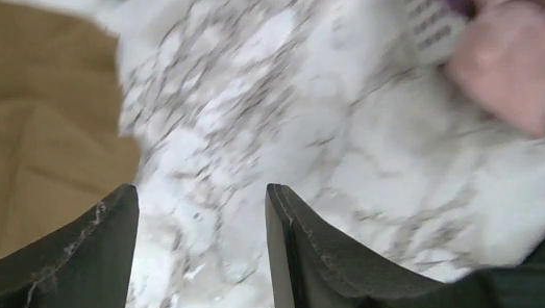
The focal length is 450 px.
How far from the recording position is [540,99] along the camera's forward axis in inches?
13.26

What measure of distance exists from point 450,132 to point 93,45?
319 mm

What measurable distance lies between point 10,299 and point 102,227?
1.74 inches

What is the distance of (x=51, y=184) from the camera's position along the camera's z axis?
28.7cm

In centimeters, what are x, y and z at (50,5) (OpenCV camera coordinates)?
(-18.2, -12.1, 34.6)

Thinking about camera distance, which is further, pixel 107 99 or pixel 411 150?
pixel 411 150

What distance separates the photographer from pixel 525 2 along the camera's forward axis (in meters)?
0.331

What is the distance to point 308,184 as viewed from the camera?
15.02 inches

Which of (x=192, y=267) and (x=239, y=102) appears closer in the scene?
(x=192, y=267)

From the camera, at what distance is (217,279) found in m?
0.352

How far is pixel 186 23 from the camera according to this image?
1.224 ft

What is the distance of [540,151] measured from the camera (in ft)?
1.453

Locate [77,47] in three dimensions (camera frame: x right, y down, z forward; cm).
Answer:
(-15.6, -8.5, 34.2)

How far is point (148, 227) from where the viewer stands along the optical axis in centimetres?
34.4

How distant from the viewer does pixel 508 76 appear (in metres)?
0.332

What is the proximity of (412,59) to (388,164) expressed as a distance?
0.101m

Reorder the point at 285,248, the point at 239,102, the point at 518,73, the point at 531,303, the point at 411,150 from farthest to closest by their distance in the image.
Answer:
the point at 411,150
the point at 239,102
the point at 518,73
the point at 285,248
the point at 531,303

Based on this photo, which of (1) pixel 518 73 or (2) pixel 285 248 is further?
(1) pixel 518 73

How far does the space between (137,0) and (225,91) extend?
10.7 centimetres

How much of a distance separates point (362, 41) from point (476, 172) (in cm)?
15.6

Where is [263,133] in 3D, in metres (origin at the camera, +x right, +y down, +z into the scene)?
(-0.009, -0.017, 0.377)

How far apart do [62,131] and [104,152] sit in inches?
1.29

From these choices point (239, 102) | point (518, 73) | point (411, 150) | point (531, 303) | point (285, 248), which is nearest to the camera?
point (531, 303)
